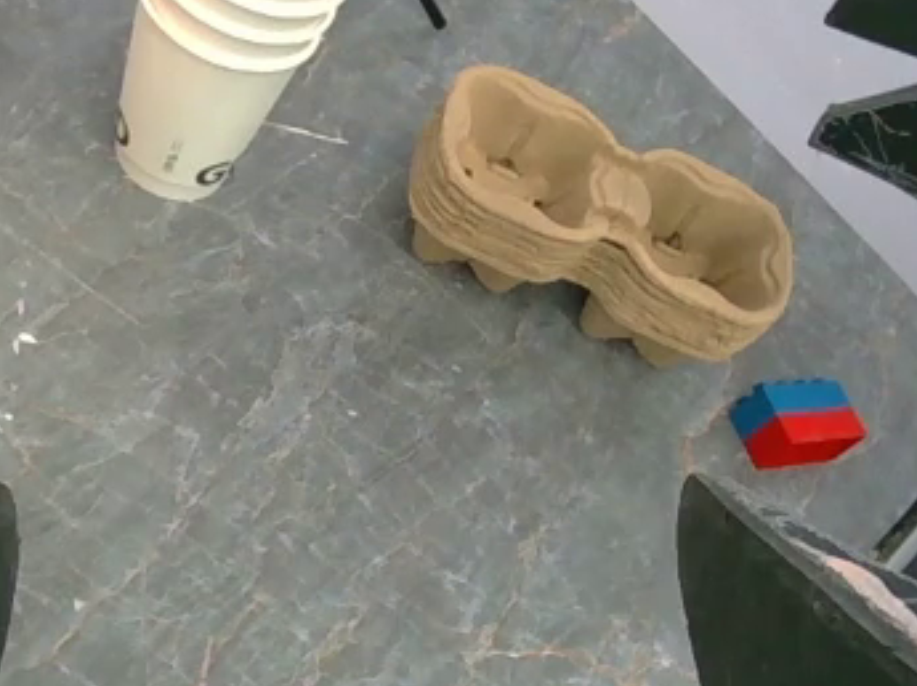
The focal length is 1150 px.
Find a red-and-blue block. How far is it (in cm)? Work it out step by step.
Location: (798, 424)
Opposite edges: (735, 428), (859, 415)
Apparent size = √((859 − 735)² + (428 − 415)²) = 125 px
True size ≈ 7.4 cm
Depth = focal length × true size / apparent size = 1150 × 7.4 / 125 = 68.1 cm
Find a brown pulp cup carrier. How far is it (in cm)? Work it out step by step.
Location: (607, 224)
Opposite edges: (417, 141), (784, 310)
Apparent size = √((784 − 417)² + (310 − 141)²) = 404 px
True size ≈ 21.7 cm
Depth = focal length × true size / apparent size = 1150 × 21.7 / 404 = 61.8 cm
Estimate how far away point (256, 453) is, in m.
0.536
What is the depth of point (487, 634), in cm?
53.1
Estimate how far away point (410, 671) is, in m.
0.505
